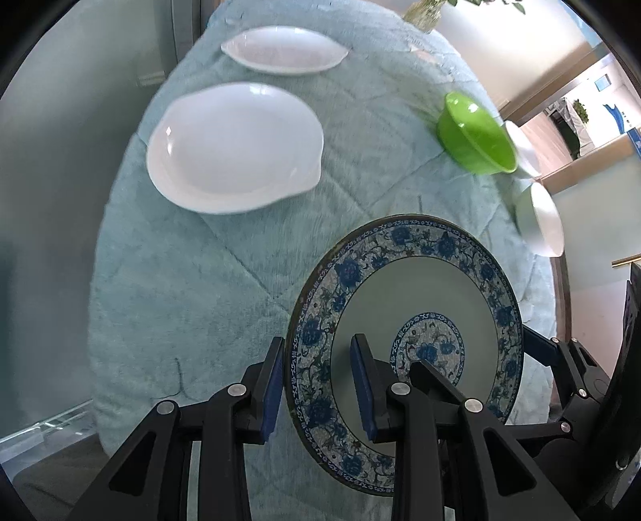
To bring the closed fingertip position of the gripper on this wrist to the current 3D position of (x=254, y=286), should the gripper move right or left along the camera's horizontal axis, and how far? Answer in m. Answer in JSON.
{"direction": "left", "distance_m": 0.046}

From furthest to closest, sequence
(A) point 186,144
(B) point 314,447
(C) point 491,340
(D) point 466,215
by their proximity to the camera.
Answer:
(D) point 466,215 > (A) point 186,144 > (C) point 491,340 > (B) point 314,447

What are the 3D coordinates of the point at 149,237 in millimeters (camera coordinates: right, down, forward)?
(-129, -30, 151)

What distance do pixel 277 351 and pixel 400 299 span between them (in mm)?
72

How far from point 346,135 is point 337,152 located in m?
0.028

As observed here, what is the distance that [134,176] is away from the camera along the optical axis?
15.3cm

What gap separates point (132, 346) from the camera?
0.134 m

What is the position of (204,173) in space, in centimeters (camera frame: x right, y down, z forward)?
(-9.4, -8.4, 17.0)

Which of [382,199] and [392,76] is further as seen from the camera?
[392,76]

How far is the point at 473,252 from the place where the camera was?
143 millimetres

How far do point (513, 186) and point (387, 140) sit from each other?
247 mm

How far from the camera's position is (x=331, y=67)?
0.749ft

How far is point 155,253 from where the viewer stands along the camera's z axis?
151 mm

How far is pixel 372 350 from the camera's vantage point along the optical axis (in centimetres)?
12.1

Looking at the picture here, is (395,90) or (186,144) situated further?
(395,90)

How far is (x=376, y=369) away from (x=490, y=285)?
0.396 ft

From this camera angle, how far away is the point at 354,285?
122 millimetres

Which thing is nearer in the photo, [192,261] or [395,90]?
[192,261]

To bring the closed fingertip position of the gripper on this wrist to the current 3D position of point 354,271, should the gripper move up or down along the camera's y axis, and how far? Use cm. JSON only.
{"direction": "up", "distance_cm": 3.8}

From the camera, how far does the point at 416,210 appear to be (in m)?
0.214

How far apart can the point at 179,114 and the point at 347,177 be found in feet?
0.550

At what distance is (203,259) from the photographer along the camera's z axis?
16.0cm

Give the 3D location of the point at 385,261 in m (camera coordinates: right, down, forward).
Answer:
(0.035, -0.008, 0.129)

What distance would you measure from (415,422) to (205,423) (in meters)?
0.059

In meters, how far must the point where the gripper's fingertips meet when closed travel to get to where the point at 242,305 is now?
0.064

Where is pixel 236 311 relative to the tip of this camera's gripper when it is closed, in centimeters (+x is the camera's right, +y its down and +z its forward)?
(-5.8, -1.1, 3.0)

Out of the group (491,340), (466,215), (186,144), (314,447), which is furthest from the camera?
(466,215)
